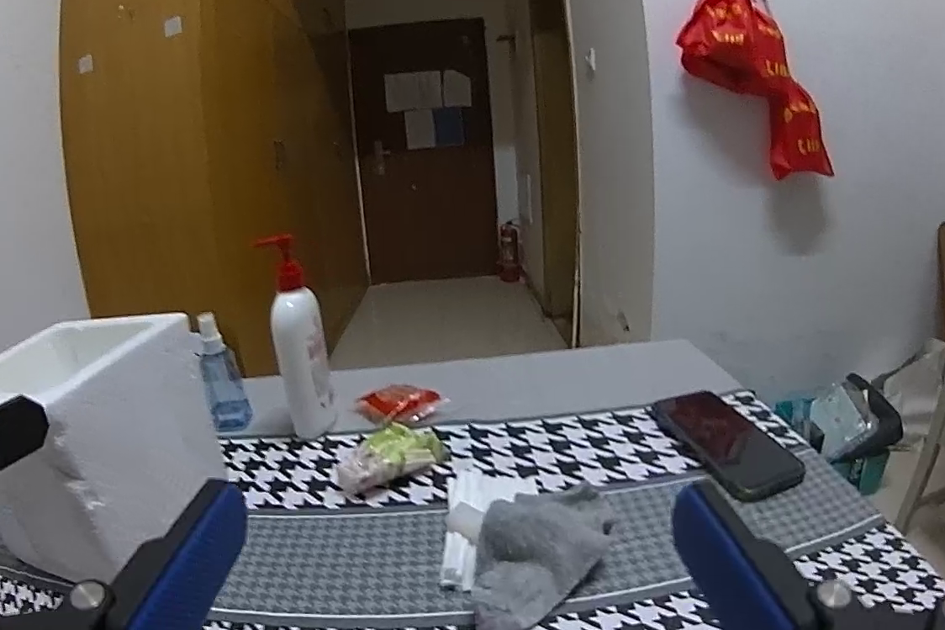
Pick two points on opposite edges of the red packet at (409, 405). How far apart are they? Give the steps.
Actual size ~ 8.8 cm
Edges: (357, 405), (439, 405)
Apparent size = 439 - 357 = 82 px
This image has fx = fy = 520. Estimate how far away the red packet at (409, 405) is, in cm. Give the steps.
Depth = focal length * actual size / apparent size = 520 * 8.8 / 82 = 55.8 cm
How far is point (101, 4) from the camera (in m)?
1.12
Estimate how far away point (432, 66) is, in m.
3.54
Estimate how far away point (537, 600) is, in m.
0.28
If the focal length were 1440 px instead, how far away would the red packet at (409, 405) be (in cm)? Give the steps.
Depth = focal length * actual size / apparent size = 1440 * 8.8 / 82 = 154.5 cm
